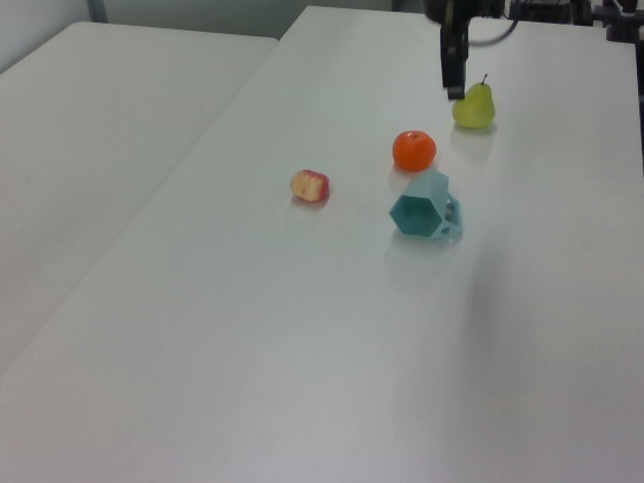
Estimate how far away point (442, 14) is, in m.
0.881
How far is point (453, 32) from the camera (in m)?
0.896
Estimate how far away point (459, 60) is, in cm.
88.9
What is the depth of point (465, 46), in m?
0.917
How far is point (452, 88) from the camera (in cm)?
94.6
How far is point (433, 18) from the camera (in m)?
0.895
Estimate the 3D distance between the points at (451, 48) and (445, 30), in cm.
3.1
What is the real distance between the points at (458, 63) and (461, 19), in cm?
5.3
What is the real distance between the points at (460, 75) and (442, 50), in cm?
4.3
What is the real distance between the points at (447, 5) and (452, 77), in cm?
9.5
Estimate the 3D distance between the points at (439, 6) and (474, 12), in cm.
4.6
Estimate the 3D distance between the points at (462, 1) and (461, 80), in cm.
9.9
